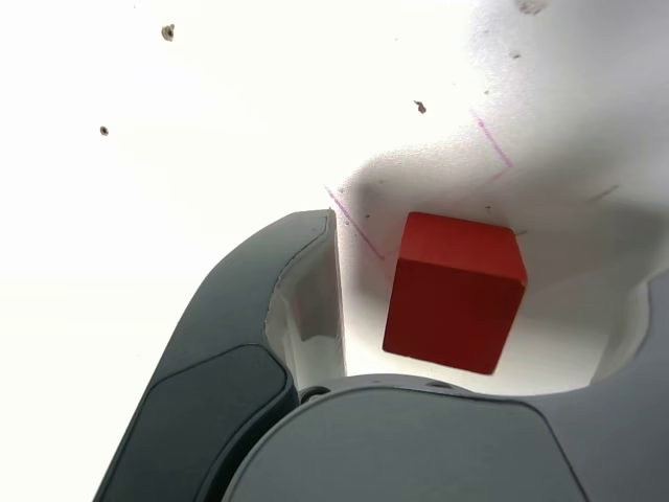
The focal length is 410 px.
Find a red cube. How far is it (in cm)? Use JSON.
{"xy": [455, 294], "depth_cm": 13.1}
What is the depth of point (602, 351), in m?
0.169
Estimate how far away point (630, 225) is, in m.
0.144
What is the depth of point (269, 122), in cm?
16.3
